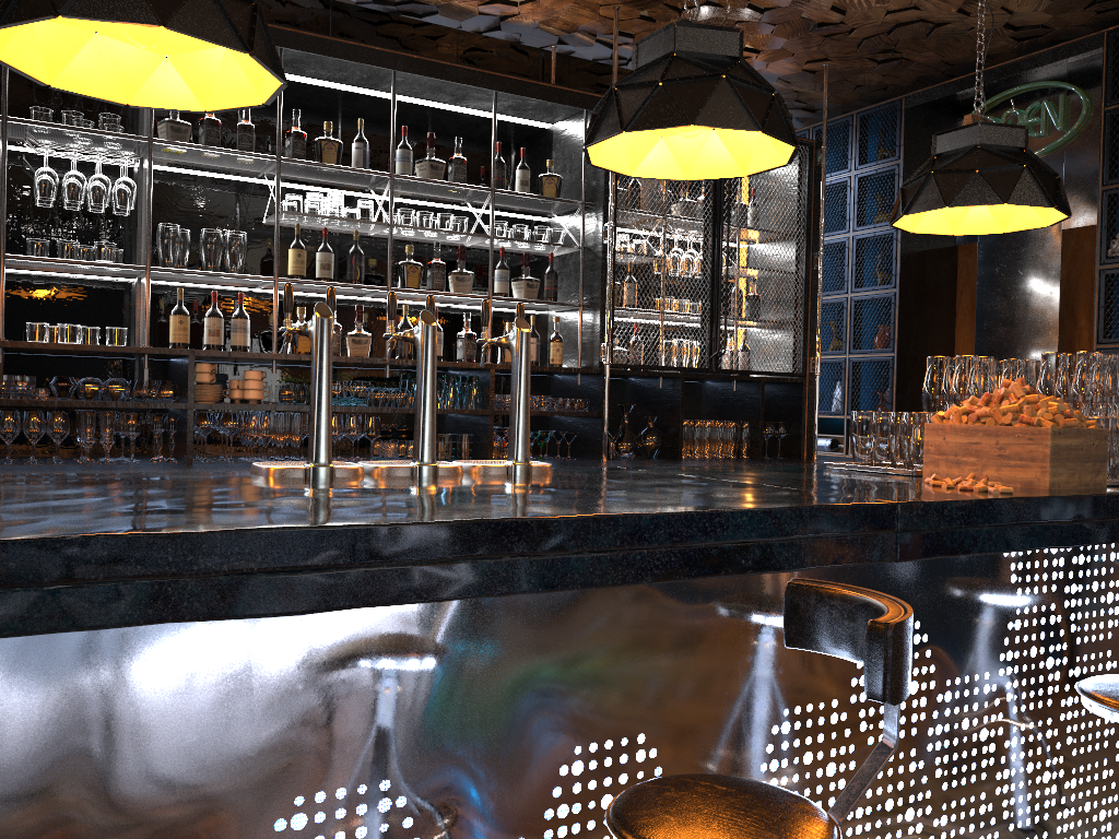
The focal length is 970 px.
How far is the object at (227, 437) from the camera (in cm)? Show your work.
Edges: (233, 412), (224, 455)
Actual size ≈ 21.2 cm
Size in pixels = √((233 - 224)² + (455 - 412)²) = 44 px
Distance = focal length · actual size / size in pixels = 970 · 21.2 / 44 = 467.4 cm
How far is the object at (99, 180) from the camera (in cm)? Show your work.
Edges: (99, 155), (94, 213)
Actual size ≈ 25.9 cm
Size in pixels = √((99 - 94)² + (213 - 155)²) = 58 px
Distance = focal length · actual size / size in pixels = 970 · 25.9 / 58 = 433.2 cm
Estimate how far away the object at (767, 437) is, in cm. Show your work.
Edges: (774, 424), (764, 457)
Actual size ≈ 21.6 cm
Size in pixels = √((774 - 764)² + (457 - 424)²) = 34 px
Distance = focal length · actual size / size in pixels = 970 · 21.6 / 34 = 616.2 cm
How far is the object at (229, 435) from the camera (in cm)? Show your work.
Edges: (241, 410), (228, 461)
Actual size ≈ 24.2 cm
Size in pixels = √((241 - 228)² + (461 - 410)²) = 53 px
Distance = focal length · actual size / size in pixels = 970 · 24.2 / 53 = 442.9 cm
